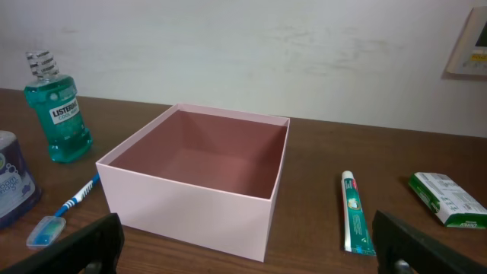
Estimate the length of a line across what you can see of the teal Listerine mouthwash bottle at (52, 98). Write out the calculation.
Actual size ≈ 17.8 cm
Opposite edges: (38, 51), (72, 161)
Size in the image = sqrt((72 - 38)^2 + (161 - 51)^2) = 115 px
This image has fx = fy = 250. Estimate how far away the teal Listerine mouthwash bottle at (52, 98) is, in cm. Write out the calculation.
Distance from the camera = focal length * actual size / size in the image = 250 * 17.8 / 115 = 38.7 cm
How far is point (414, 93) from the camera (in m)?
0.55
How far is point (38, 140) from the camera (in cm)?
47.7
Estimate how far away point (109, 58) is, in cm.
63.3
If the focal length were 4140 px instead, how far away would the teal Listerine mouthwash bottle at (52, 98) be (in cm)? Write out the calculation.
Distance from the camera = focal length * actual size / size in the image = 4140 * 17.8 / 115 = 640.8 cm
